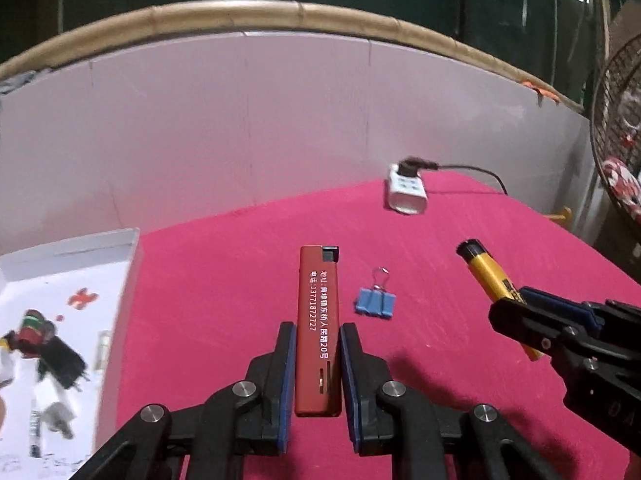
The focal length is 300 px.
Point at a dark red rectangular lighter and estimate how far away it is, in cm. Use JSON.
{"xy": [318, 374], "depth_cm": 10.3}
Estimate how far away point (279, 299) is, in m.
0.274
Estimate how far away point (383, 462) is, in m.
0.155
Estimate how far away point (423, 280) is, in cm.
29.8
